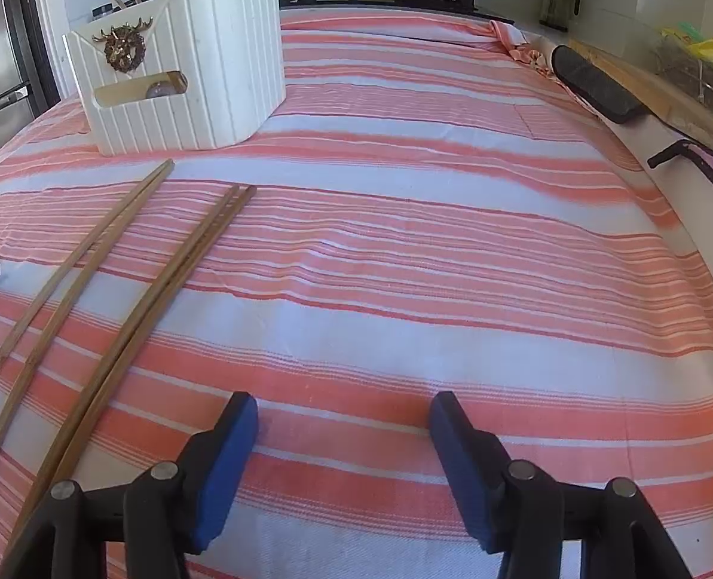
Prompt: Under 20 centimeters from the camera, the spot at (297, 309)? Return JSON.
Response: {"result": true}

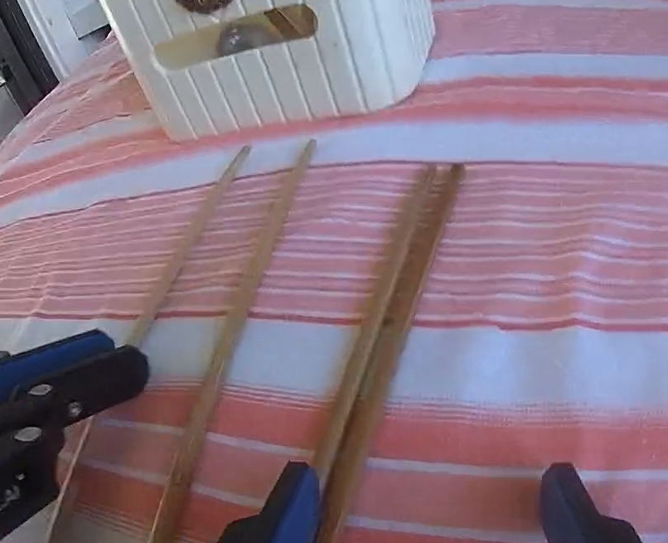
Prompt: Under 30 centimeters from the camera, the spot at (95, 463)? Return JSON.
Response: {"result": true}

